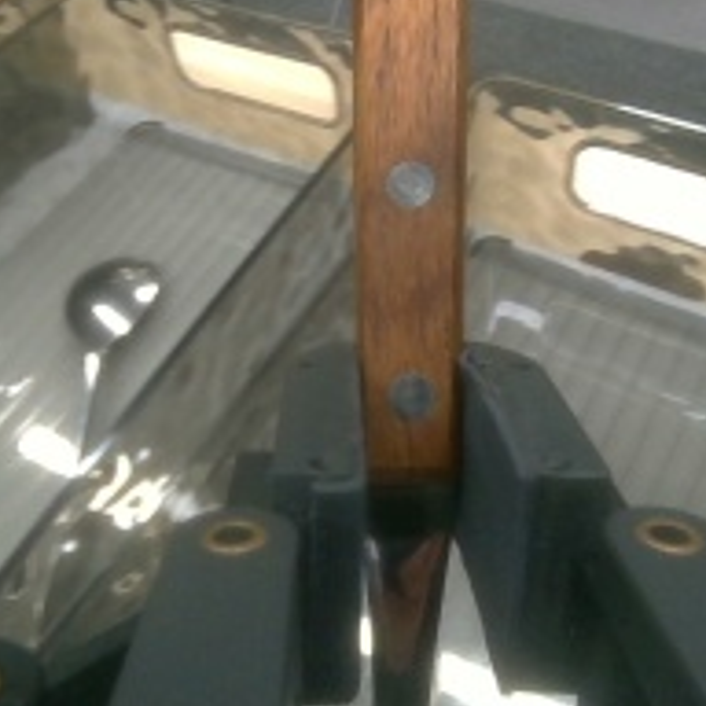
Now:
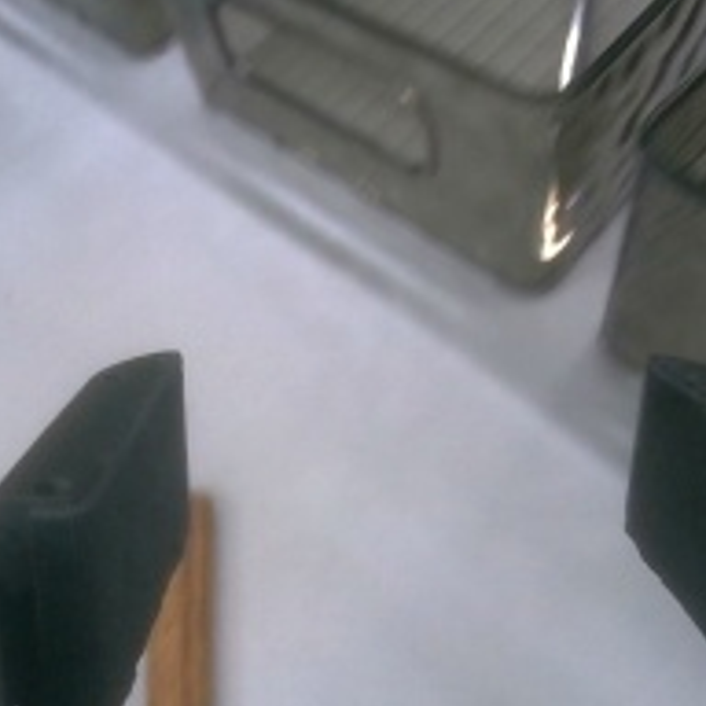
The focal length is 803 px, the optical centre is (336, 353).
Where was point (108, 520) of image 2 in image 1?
on the gripper
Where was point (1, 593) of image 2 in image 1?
on the gripper
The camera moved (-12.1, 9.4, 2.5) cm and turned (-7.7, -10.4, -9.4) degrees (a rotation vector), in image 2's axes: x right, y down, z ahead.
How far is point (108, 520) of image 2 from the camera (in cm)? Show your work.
In image 1: it moves with the camera, so can't triangulate
Depth ~ 7.0 cm
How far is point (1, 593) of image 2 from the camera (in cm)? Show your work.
In image 1: it moves with the camera, so can't triangulate
Depth ~ 6.7 cm
